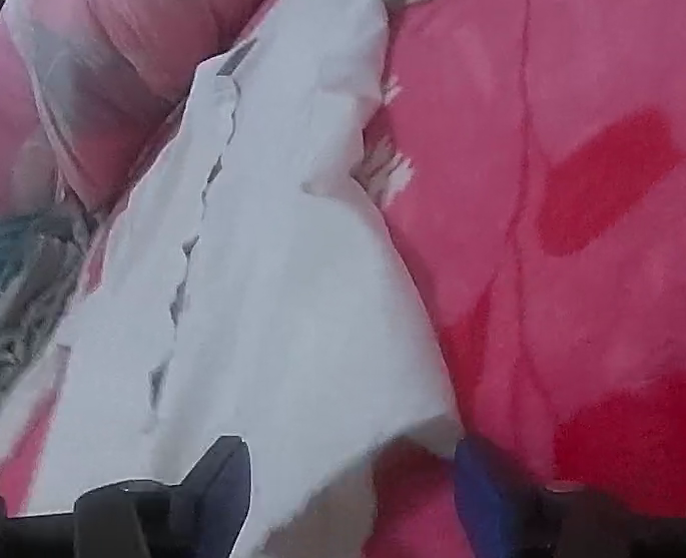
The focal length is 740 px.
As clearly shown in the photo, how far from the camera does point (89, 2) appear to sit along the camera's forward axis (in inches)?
30.59

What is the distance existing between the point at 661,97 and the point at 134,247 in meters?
0.540

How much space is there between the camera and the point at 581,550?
0.262 feet

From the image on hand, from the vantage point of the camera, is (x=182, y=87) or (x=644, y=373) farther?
(x=182, y=87)

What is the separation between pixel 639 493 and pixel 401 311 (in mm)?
85

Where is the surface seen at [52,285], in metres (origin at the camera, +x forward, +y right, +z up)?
(0.920, -0.376, -0.008)

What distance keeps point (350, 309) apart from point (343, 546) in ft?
0.223

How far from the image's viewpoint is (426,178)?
10.10 inches

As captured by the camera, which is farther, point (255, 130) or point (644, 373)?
point (255, 130)

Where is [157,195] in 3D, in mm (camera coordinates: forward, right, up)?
(651, -165, 74)

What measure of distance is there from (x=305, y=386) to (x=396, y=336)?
1.46 inches

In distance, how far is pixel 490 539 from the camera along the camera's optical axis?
10.0 cm

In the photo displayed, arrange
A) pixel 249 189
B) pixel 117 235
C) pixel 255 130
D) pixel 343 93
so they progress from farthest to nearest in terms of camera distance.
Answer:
1. pixel 117 235
2. pixel 255 130
3. pixel 249 189
4. pixel 343 93

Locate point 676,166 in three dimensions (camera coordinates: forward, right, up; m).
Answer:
(0.155, 0.075, 0.025)

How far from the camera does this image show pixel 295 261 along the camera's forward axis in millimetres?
257

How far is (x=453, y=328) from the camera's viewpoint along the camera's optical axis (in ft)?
0.642

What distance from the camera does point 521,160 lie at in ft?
0.694

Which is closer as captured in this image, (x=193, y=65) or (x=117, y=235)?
(x=117, y=235)

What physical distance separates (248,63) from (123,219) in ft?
0.647

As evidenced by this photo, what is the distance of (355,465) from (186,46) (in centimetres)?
72.6

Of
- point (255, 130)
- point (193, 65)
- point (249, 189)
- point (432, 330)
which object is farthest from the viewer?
point (193, 65)

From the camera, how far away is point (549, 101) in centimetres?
21.6

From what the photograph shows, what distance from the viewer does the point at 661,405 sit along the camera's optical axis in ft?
0.427
